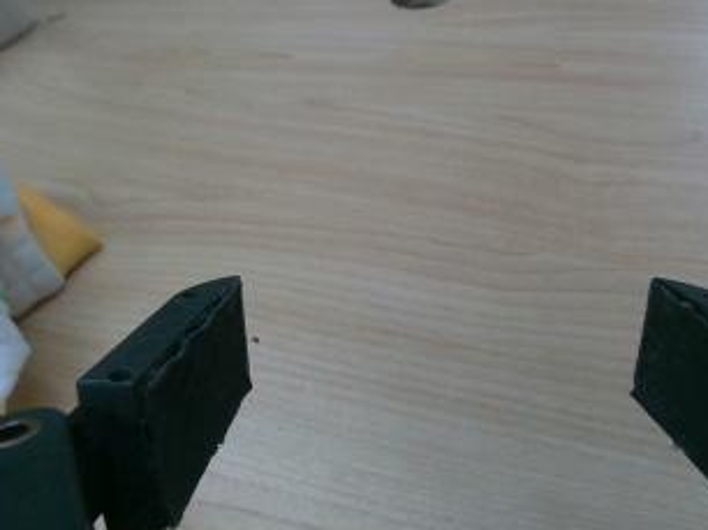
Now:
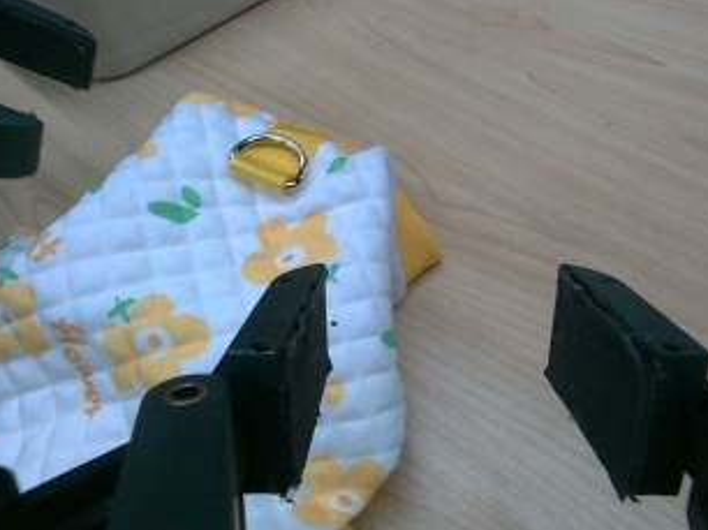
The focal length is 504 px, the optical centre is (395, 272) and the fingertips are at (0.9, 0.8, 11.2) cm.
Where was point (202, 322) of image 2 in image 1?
out of view
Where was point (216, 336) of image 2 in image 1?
out of view
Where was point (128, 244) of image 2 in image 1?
out of view
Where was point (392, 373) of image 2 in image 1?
out of view
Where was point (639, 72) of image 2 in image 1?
[274, 66]
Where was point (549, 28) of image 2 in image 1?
[205, 53]
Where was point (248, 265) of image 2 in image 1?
out of view
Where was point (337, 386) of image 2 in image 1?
out of view
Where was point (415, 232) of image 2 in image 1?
[59, 224]
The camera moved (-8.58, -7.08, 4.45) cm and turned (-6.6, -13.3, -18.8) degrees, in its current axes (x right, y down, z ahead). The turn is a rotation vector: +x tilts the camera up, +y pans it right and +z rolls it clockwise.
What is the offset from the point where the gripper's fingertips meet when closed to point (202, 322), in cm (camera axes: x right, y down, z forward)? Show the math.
In image 1: out of view, so can't triangulate
Depth ~ 13.6 cm
Right of the camera = (x - centre x) * depth / focal length = (202 - 395) * 13.6 / 504 = -5.2 cm
Down from the camera = (y - centre y) * depth / focal length = (322 - 272) * 13.6 / 504 = 1.3 cm
Offset = (right, down, depth) - fingertips = (-5.2, 1.3, 13.6) - (0.9, 0.8, 11.2) = (-6.1, 0.5, 2.4) cm
Between the fingers? no
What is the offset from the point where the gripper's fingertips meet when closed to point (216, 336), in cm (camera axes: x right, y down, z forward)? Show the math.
In image 1: out of view, so can't triangulate
Depth ~ 13.5 cm
Right of the camera = (x - centre x) * depth / focal length = (216 - 395) * 13.5 / 504 = -4.8 cm
Down from the camera = (y - centre y) * depth / focal length = (336 - 272) * 13.5 / 504 = 1.7 cm
Offset = (right, down, depth) - fingertips = (-4.8, 1.7, 13.5) - (0.9, 0.8, 11.2) = (-5.7, 0.9, 2.3) cm
Between the fingers? no
